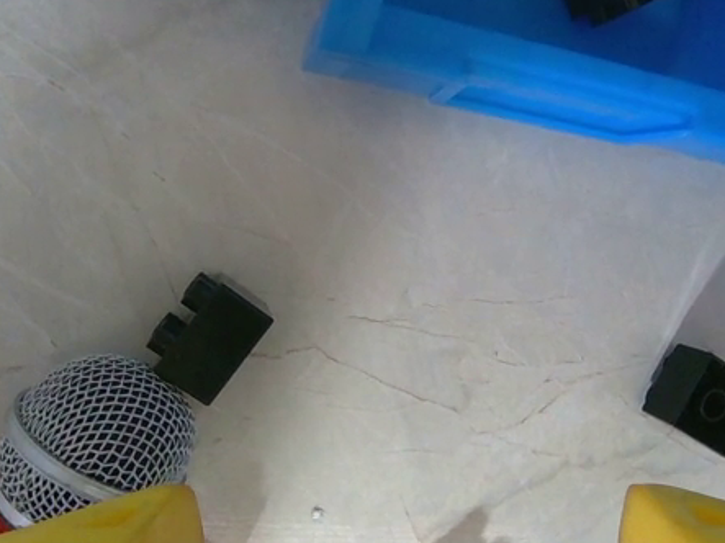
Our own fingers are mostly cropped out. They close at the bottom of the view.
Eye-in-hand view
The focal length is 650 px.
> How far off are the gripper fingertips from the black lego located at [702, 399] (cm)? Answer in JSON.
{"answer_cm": 19.0}
